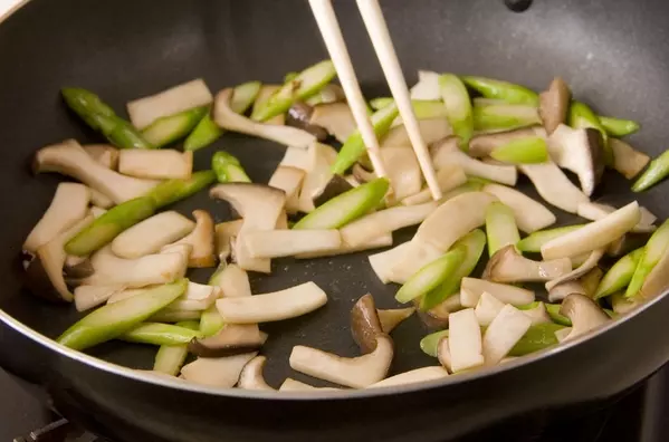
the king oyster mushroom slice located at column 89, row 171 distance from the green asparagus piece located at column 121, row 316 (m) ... 0.091
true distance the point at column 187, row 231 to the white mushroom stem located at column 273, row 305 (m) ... 0.065
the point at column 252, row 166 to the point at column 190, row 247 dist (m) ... 0.067
